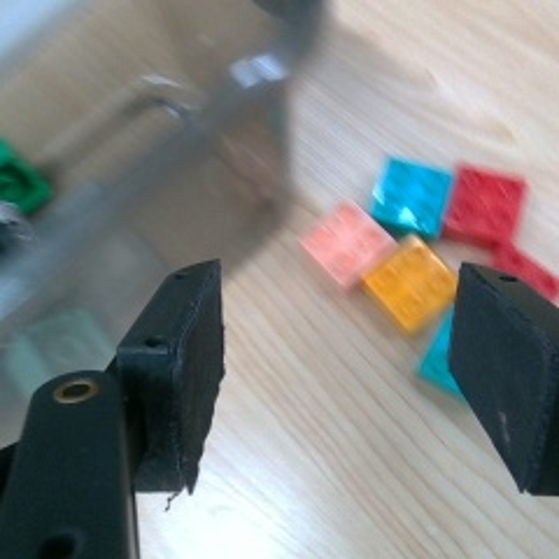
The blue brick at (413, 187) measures 31 millimetres across.
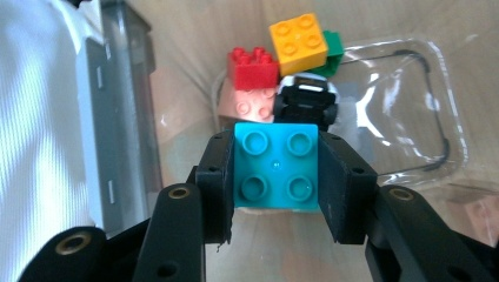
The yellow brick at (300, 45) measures 31 millimetres across.
